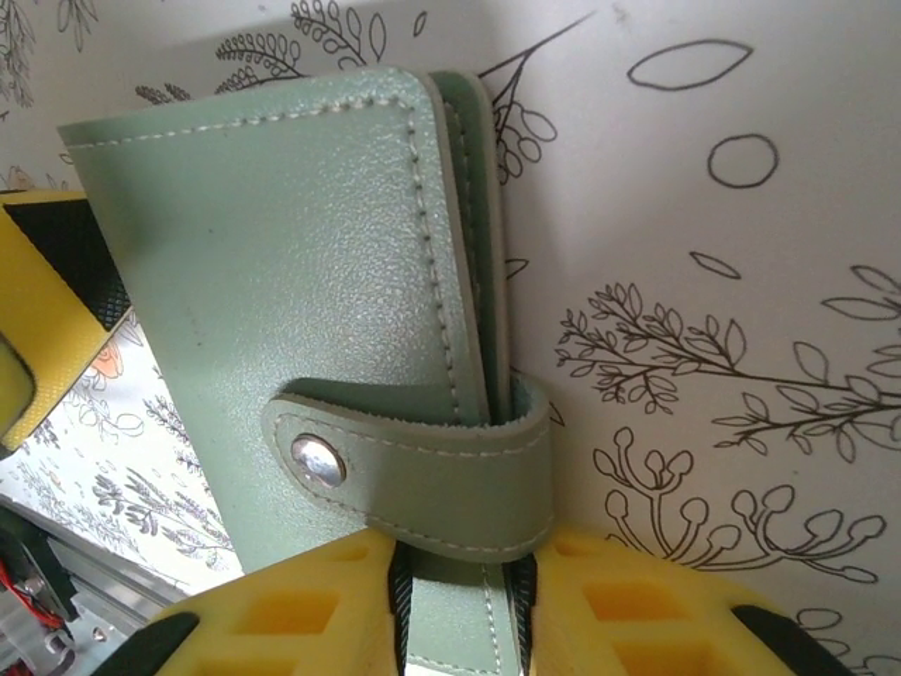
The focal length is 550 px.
Operator: What's the left-right and up-down distance between where the gripper is pointing and the strap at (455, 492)?
Robot: 1 mm left and 22 mm up, roughly.
